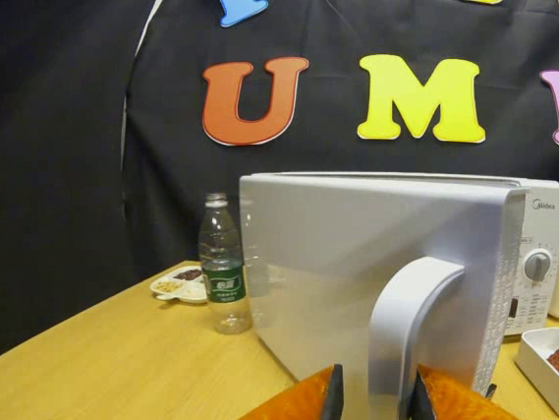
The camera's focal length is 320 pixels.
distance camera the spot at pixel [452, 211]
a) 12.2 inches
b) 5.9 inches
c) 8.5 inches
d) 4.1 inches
d
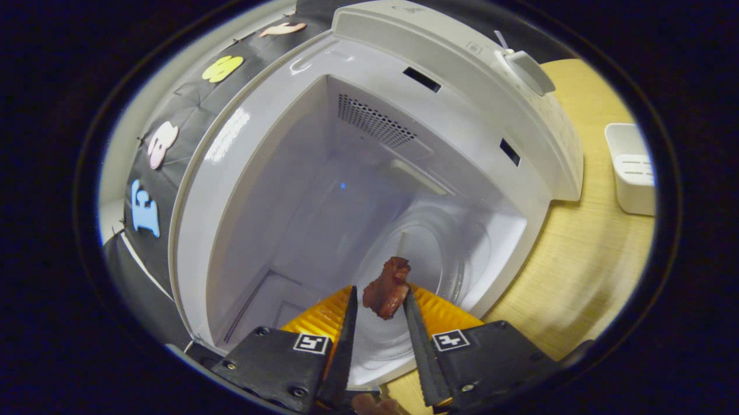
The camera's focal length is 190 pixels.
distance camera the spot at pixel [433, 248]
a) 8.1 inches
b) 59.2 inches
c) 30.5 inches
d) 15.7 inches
a
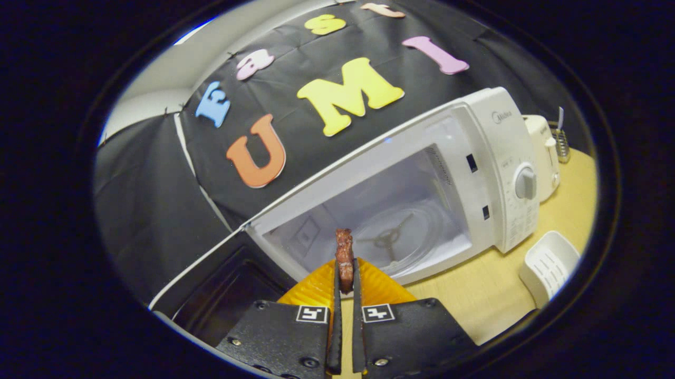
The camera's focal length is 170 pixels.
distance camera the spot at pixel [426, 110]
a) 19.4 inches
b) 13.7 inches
a
